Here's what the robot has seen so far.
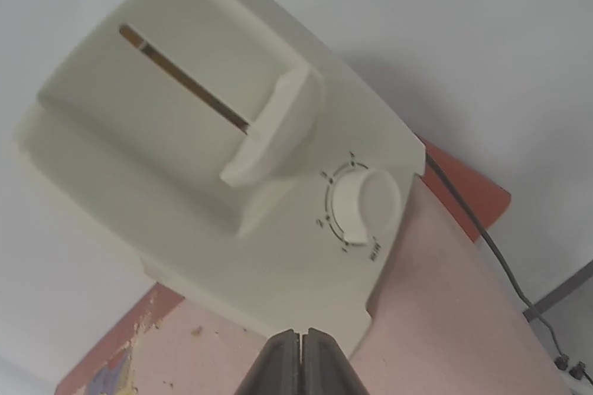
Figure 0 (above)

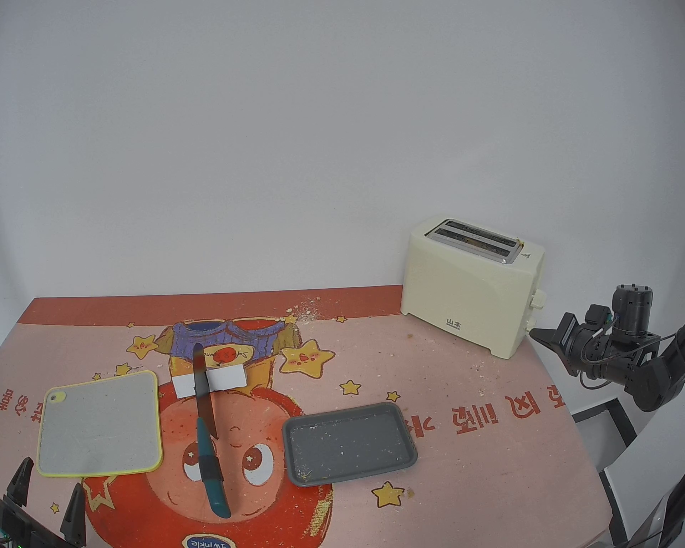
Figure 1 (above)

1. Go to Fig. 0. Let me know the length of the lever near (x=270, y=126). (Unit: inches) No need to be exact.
2
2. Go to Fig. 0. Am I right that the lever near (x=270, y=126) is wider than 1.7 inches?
No
